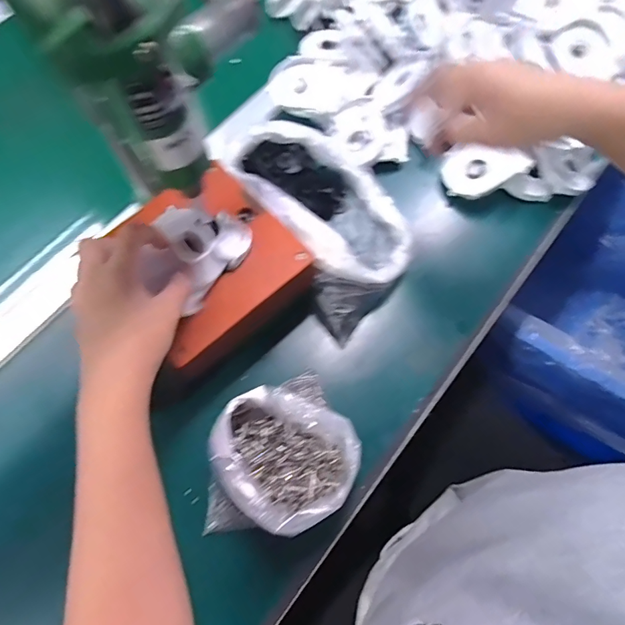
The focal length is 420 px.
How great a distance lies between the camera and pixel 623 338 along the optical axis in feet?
2.635

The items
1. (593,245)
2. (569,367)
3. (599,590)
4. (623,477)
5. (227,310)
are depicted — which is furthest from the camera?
(593,245)

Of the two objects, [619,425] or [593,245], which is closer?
[619,425]

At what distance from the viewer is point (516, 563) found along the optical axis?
262mm

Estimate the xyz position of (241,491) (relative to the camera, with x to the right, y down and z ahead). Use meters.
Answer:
(-0.053, 0.134, 0.317)

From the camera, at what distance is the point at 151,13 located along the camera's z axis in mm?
198

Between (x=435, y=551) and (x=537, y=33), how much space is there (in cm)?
56.9

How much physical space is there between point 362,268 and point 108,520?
0.277 m

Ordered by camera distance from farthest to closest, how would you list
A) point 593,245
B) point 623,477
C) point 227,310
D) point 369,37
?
point 593,245 → point 369,37 → point 227,310 → point 623,477

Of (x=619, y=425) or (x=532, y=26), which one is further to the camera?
(x=619, y=425)

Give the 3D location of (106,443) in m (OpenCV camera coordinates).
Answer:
(-0.126, 0.080, 0.257)

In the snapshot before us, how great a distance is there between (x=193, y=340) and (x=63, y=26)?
21.8 cm

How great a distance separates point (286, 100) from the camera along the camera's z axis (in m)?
0.498

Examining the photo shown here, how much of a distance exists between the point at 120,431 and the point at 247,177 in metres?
0.269

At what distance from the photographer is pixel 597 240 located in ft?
2.684

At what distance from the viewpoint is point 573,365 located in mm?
548

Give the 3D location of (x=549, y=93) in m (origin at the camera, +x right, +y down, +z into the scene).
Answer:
(0.161, -0.149, 0.287)

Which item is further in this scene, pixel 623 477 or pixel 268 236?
pixel 268 236

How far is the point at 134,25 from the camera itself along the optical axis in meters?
0.197

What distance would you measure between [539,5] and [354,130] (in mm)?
270

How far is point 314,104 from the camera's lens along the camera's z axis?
0.501 m

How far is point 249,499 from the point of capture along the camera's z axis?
1.036ft

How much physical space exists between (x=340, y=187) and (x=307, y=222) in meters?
0.091
